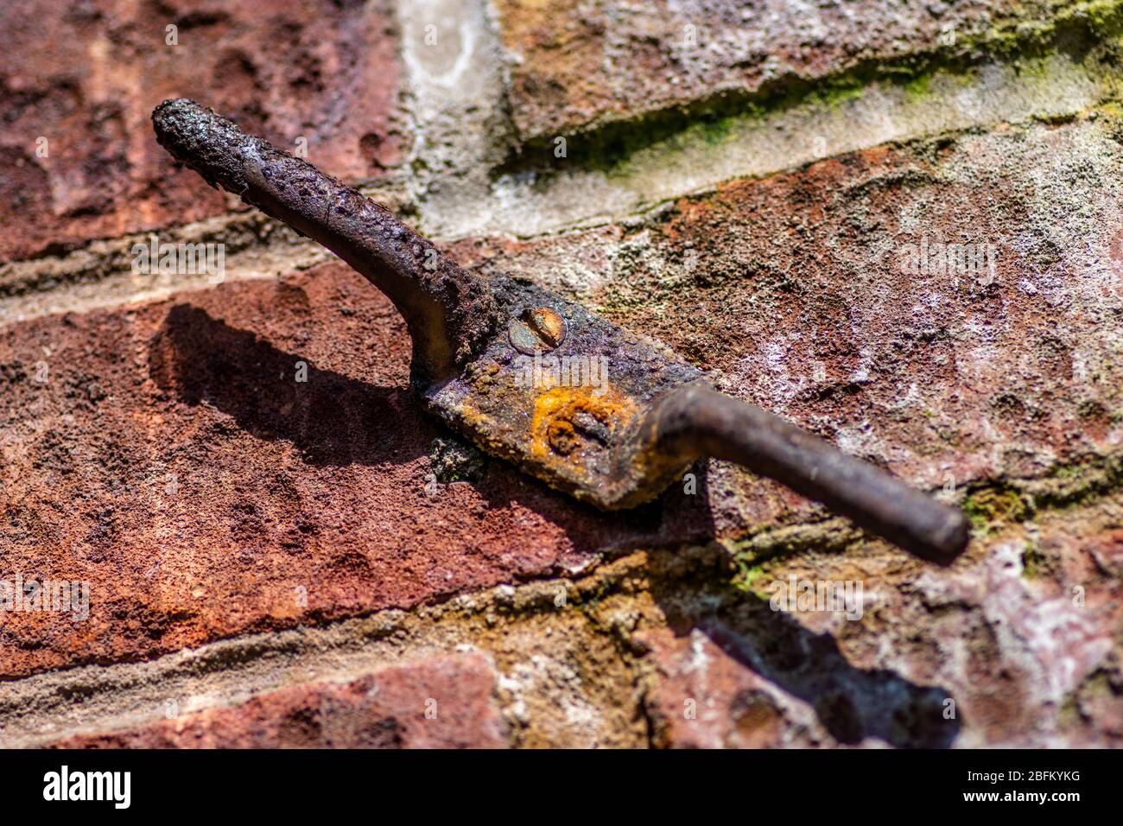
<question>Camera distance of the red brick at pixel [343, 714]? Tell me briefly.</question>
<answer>Close to 11 inches.</answer>
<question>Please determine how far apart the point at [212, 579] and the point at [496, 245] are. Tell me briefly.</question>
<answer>~4 inches</answer>
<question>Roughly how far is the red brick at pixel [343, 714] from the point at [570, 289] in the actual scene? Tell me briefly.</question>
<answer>approx 4 inches</answer>
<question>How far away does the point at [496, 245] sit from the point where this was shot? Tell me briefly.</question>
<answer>Looks like 13 inches.</answer>
